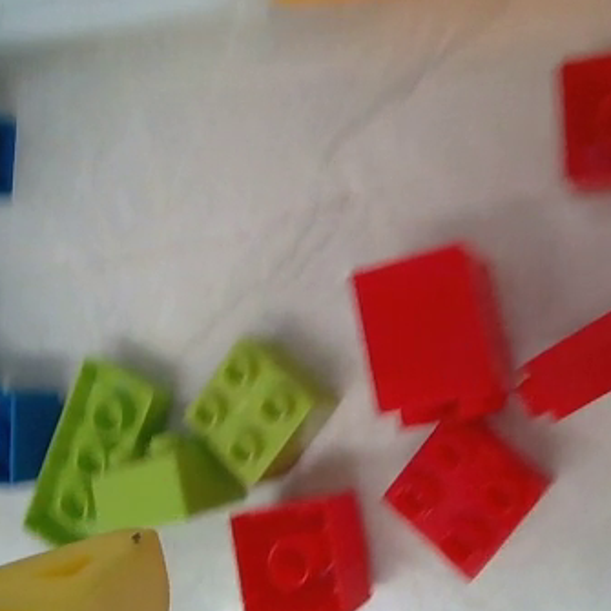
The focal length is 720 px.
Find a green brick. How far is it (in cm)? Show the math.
Pixel: (179, 482)
Edges: (95, 506), (216, 461)
Size in the image = sqrt((216 - 95)^2 + (506 - 461)^2) = 129 px
Physical size: about 3.7 cm
Depth = focal length * physical size / size in the image = 720 * 3.7 / 129 = 20.7 cm
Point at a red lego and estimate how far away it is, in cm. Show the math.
Pixel: (467, 487)
Edges: (418, 452), (513, 532)
Size in the image = sqrt((513 - 418)^2 + (532 - 452)^2) = 124 px
Physical size: about 3.1 cm
Depth = focal length * physical size / size in the image = 720 * 3.1 / 124 = 18.0 cm
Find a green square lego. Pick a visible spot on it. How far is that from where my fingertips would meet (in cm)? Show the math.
Where the fingertips would meet: at (395, 564), depth: about 9.3 cm
Green square lego: at (256, 414), depth: about 20.8 cm
Forward = object depth - fingertip depth = 20.8 - 9.3 = 11.5 cm
Right of the fingertips: about -3.8 cm
Down from the fingertips: about 0.0 cm
Distance = sqrt(forward^2 + right^2 + down^2) = sqrt(11.5^2 + (-3.8)^2 + 0.0^2) = 12.1 cm
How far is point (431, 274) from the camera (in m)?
0.180
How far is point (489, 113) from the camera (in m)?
0.212
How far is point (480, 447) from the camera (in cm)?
18.5
